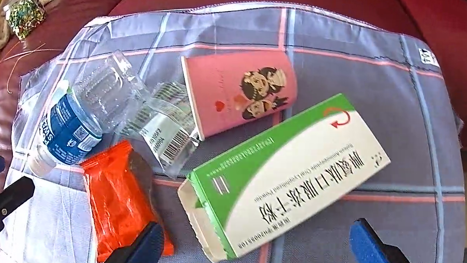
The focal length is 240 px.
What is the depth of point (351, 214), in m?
0.190
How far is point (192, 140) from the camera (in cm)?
19.1
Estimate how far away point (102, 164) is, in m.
0.179
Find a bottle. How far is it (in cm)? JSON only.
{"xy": [81, 117], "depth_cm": 17.5}
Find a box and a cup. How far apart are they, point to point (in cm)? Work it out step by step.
Box: at (284, 175), depth ≈ 16.9 cm
Cup: at (239, 93), depth ≈ 17.2 cm
Gap in the image plane ≈ 6.8 cm
Depth gap = 17.2 − 16.9 = 0.3 cm
Total distance = √(gap in the image plane² + depth gap²) = √(6.8² + 0.3²) = 6.8 cm
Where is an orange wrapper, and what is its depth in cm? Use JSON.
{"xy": [120, 195], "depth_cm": 17.3}
